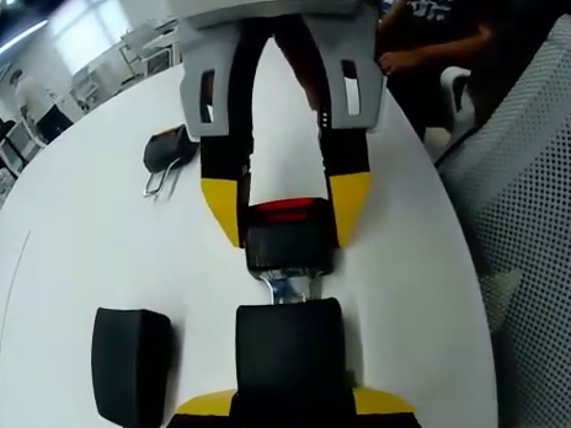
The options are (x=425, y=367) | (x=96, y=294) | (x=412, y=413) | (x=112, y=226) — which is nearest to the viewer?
(x=412, y=413)

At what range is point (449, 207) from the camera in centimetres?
15.8

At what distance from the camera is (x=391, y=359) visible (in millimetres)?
111

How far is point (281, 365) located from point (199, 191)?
0.505 ft

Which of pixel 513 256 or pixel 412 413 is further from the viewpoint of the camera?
pixel 513 256

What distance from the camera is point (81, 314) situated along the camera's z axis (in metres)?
0.159

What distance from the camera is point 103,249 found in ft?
0.638

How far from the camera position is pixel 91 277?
0.587 ft

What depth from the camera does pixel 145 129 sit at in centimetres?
31.4

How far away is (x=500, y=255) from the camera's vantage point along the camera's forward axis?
13.1 centimetres

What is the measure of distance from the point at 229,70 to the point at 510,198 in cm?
18.3

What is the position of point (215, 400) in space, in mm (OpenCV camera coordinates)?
(-28, 71, 79)

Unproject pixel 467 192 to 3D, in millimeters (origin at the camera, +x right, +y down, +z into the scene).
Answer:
(137, -23, 164)

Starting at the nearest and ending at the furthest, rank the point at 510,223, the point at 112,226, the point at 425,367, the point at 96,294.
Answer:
the point at 425,367, the point at 510,223, the point at 96,294, the point at 112,226

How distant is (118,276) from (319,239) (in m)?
0.159

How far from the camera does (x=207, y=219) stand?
187mm

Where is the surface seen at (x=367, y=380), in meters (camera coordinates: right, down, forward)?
(0.042, 0.082, 0.107)

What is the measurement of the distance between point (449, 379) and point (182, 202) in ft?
0.734

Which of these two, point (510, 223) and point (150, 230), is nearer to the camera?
point (510, 223)

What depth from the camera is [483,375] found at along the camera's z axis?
0.091m

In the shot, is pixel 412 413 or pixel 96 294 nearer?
pixel 412 413

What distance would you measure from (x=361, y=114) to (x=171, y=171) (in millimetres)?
186

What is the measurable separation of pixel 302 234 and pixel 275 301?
0.040 metres
